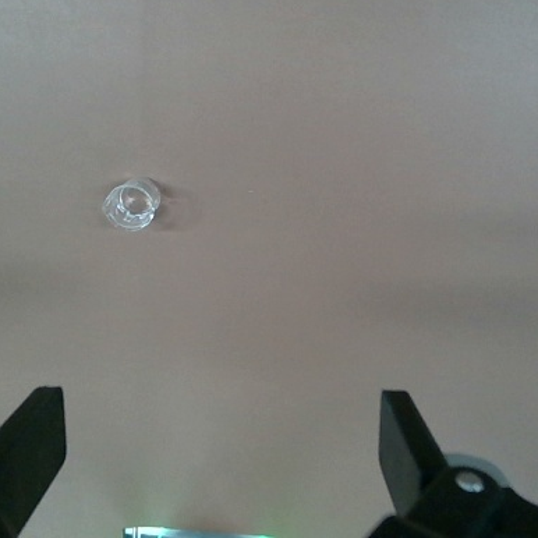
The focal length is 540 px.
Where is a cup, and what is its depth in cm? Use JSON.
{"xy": [131, 205], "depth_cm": 59.7}
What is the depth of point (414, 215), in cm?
59.4
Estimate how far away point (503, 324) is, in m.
0.620
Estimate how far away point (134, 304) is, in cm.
62.6
